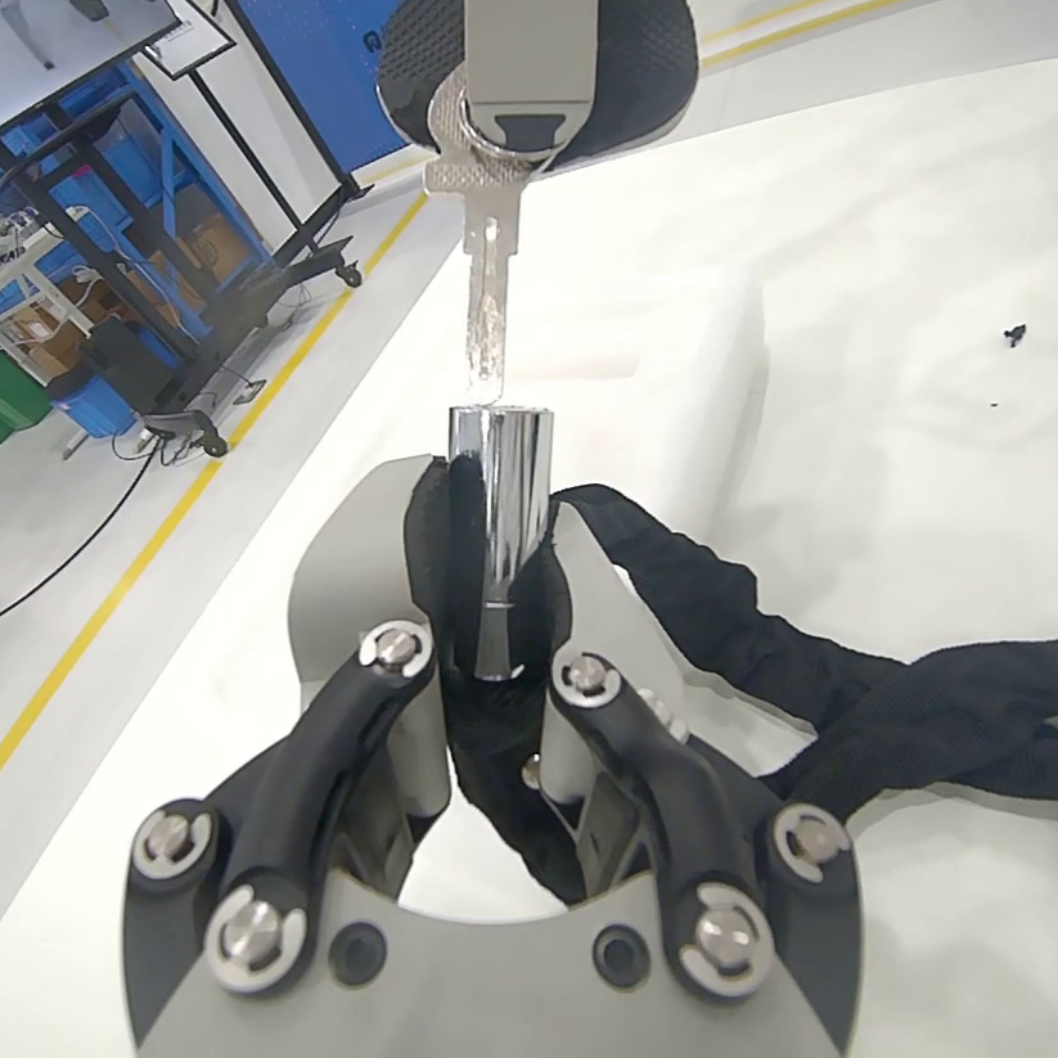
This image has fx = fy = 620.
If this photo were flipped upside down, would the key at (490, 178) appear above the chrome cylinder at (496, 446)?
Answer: no
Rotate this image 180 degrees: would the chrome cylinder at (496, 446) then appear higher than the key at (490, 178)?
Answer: yes
